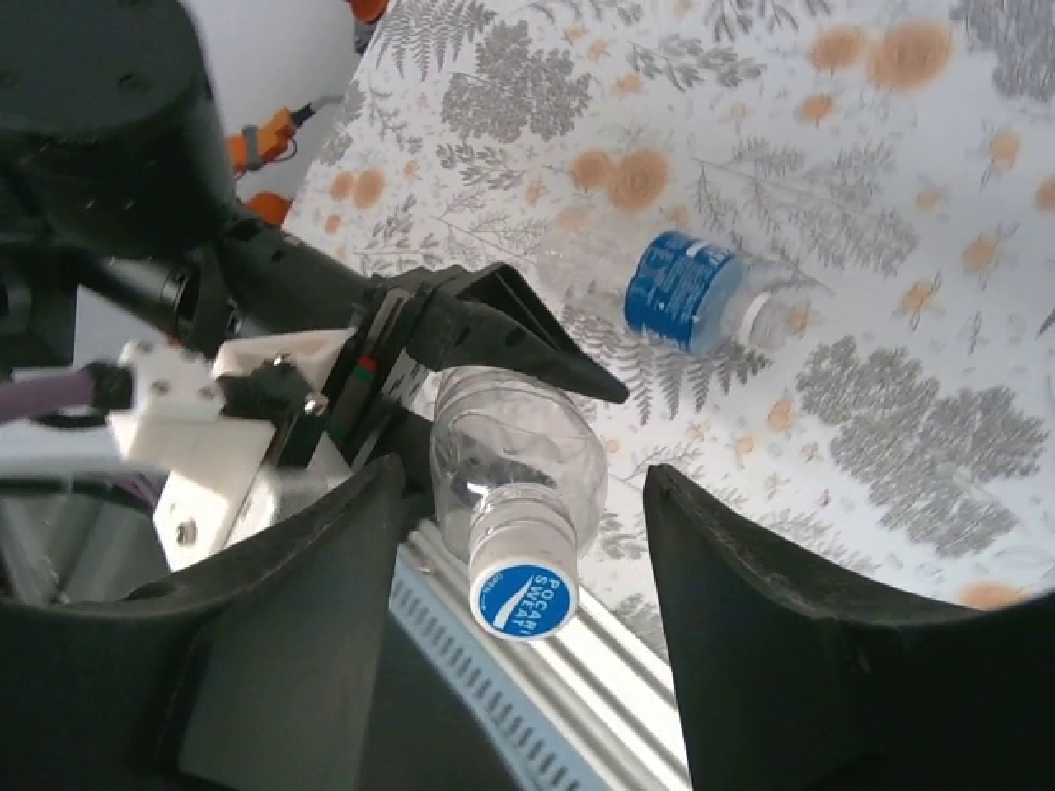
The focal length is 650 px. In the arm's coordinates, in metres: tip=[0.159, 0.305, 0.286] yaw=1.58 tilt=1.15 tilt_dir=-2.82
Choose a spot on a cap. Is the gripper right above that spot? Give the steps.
Cap: at (525, 594)
Where the gripper would land: (799, 501)
Error right in the image ≈ -0.016 m
Error up in the image ≈ -0.029 m
Image right, in the arm's axes = (cos(yaw), sin(yaw)) = (cos(1.58), sin(1.58)) = (-0.009, 1.000)
Image up, in the arm's axes = (-sin(yaw), cos(yaw)) = (-1.000, -0.009)
Move = error right × image right + error up × image up = -0.016 × (-0.009, 1.000) + (-0.029) × (-1.000, -0.009) = (0.029, -0.016) m
Target = tip + move = (0.159, 0.305) + (0.029, -0.016) = (0.188, 0.289) m
Length of the move = √(0.029² + (-0.016)²) = 0.033 m
Lined up (within 0.02 m)? 0.033 ≥ 0.02, so no
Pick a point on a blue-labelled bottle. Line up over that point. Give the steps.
Blue-labelled bottle: at (693, 294)
Where the gripper would land: (799, 501)
Error right in the image ≈ -0.034 m
Error up in the image ≈ 0.113 m
Image right, in the arm's axes = (cos(yaw), sin(yaw)) = (cos(1.58), sin(1.58)) = (-0.009, 1.000)
Image up, in the arm's axes = (-sin(yaw), cos(yaw)) = (-1.000, -0.009)
Move = error right × image right + error up × image up = -0.034 × (-0.009, 1.000) + 0.113 × (-1.000, -0.009) = (-0.113, -0.035) m
Target = tip + move = (0.159, 0.305) + (-0.113, -0.035) = (0.046, 0.270) m
Length of the move = √((-0.113)² + (-0.035)²) = 0.118 m
Lined up already (within 0.02 m)? 0.118 ≥ 0.02, so no
